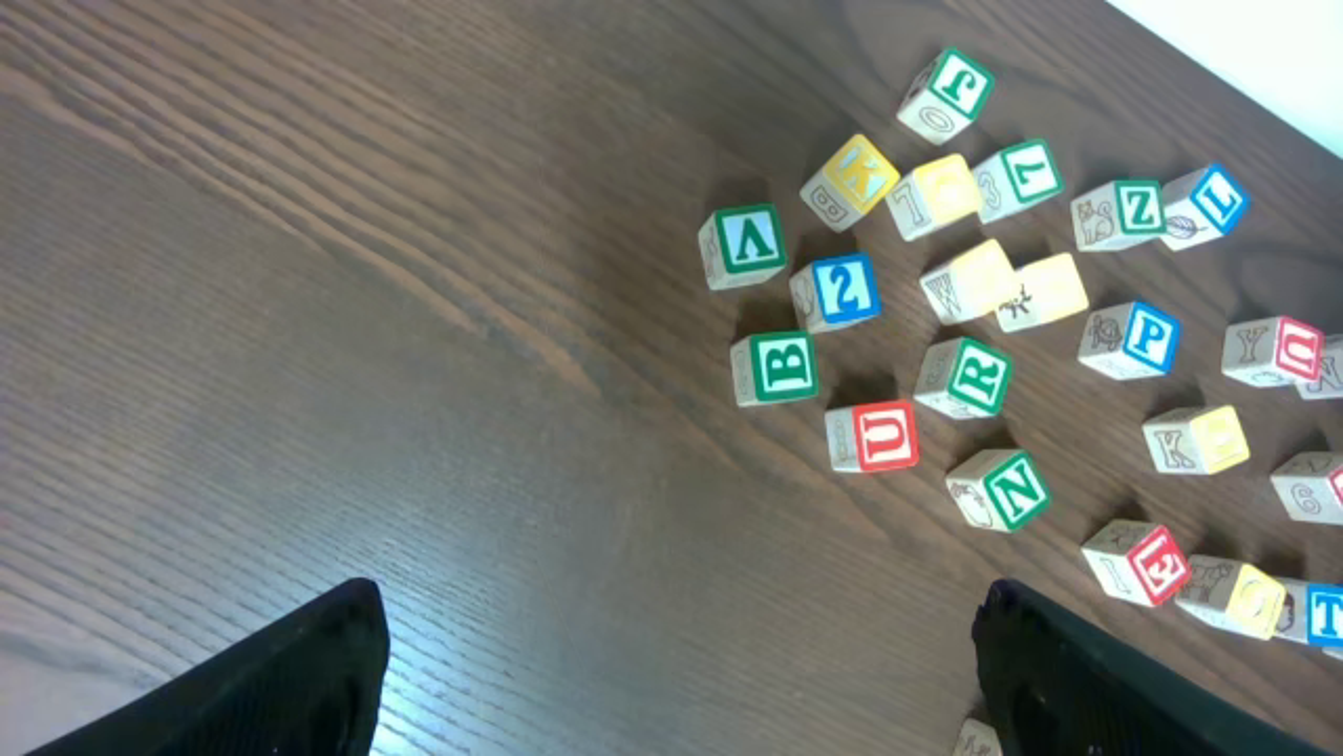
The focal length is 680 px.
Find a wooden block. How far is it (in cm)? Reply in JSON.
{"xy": [1136, 557], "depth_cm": 33.1}
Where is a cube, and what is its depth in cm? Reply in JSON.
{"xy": [949, 93], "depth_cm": 33.8}
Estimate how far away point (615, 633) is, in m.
0.31
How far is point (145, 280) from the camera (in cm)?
28.3
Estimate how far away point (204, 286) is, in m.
0.29
